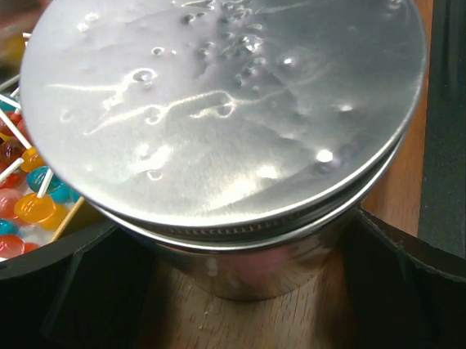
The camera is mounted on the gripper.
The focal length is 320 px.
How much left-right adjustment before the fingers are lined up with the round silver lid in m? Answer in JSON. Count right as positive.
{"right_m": -0.004}
